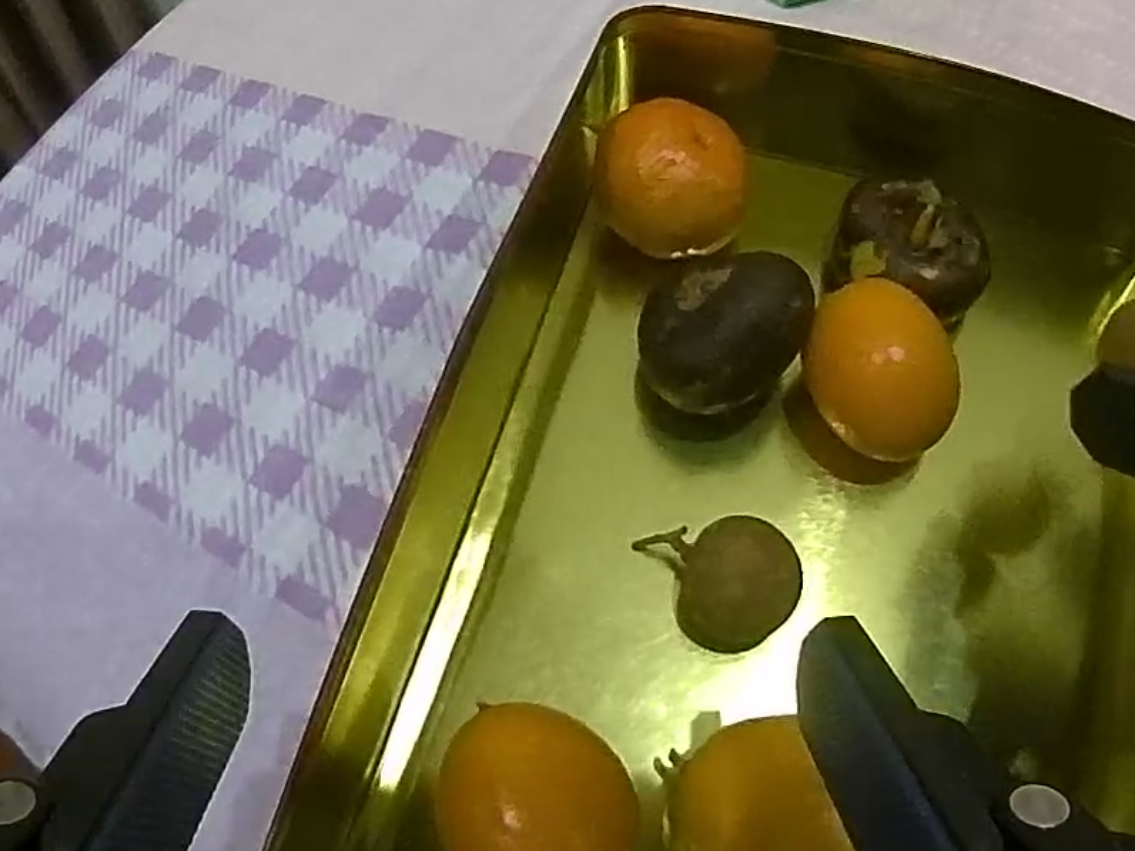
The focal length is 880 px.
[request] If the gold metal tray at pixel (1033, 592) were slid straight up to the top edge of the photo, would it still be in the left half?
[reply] no
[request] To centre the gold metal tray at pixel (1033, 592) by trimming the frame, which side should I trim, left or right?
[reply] left
